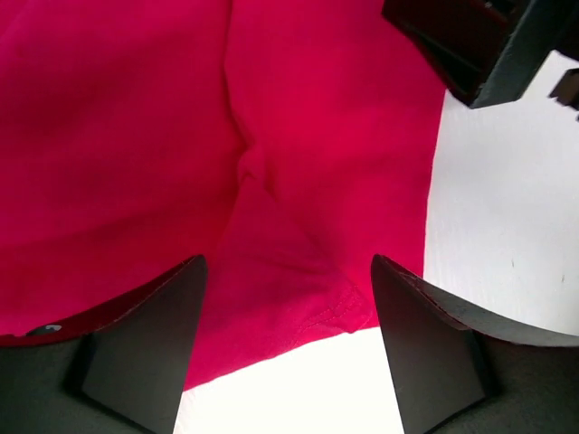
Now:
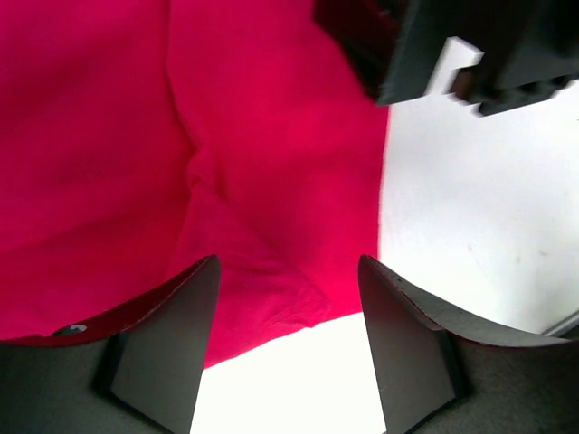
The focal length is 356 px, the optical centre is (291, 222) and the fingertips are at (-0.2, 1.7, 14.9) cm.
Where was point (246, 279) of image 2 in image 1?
[289, 278]
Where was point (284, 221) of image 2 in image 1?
[330, 221]
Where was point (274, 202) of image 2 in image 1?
[321, 201]
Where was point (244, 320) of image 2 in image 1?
[284, 320]
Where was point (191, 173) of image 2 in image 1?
[242, 168]
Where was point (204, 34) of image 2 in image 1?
[265, 33]
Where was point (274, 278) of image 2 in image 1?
[317, 278]
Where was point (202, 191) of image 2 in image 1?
[251, 187]
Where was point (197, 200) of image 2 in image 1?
[245, 196]
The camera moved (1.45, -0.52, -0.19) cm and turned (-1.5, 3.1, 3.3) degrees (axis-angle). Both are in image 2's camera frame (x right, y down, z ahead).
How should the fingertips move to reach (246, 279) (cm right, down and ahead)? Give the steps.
Same point in image 1: (289, 278)
Lens distortion: small
With the camera's turn undone = (289, 278) rotated by (1.5, -3.1, -3.3) degrees = (273, 269)
Disparity in x = 273 - 246 = 27 px
Pixels from centre = 273 - 291 = -18 px
Depth = (focal length × move right - pixels from centre × move ahead) / disparity = (356 × 1.45 - (-18) × (-0.19)) / 27 = (516.2 - 3.42) / 27 = 512.78 / 27 = 19.0 cm
Right of the camera = (x - centre x) × depth / focal length = (246 - 291) × 19.0 / 356 = -2.4 cm
Down from the camera = (y - centre y) × depth / focal length = (279 - 222) × 19.0 / 356 = 3.0 cm
From the fingertips = (right, down, depth) - fingertips = (-2.4, 3.0, 19.0) - (-0.2, 1.7, 14.9) = (-2.2, 1.3, 4.1) cm
Between the fingers? no
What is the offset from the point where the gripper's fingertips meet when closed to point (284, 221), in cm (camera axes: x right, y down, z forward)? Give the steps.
Same point in image 1: (330, 221)
Lens distortion: small
With the camera's turn undone = (330, 221) rotated by (1.5, -3.1, -3.3) degrees = (310, 210)
Disparity in x = 310 - 284 = 26 px
Pixels from centre = 310 - 291 = 19 px
Depth = (focal length × move right - pixels from centre × move ahead) / disparity = (356 × 1.45 - 19 × (-0.19)) / 26 = (516.2 - (-3.61)) / 26 = 519.81 / 26 = 20.0 cm
Right of the camera = (x - centre x) × depth / focal length = (284 - 291) × 20.0 / 356 = -0.4 cm
Down from the camera = (y - centre y) × depth / focal length = (221 - 222) × 20.0 / 356 = -0.1 cm
From the fingertips = (right, down, depth) - fingertips = (-0.4, -0.1, 20.0) - (-0.2, 1.7, 14.9) = (-0.2, -1.8, 5.1) cm
Between the fingers? no
